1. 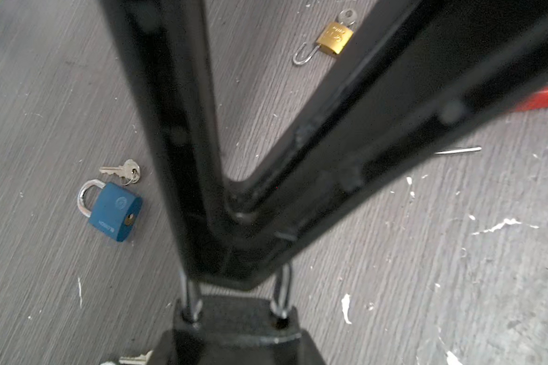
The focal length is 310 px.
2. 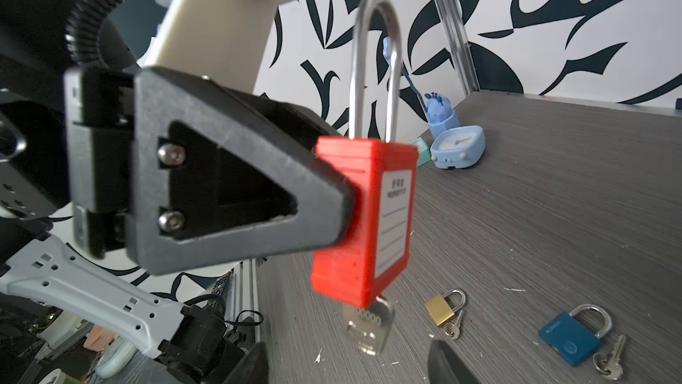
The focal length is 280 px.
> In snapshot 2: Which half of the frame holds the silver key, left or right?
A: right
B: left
A
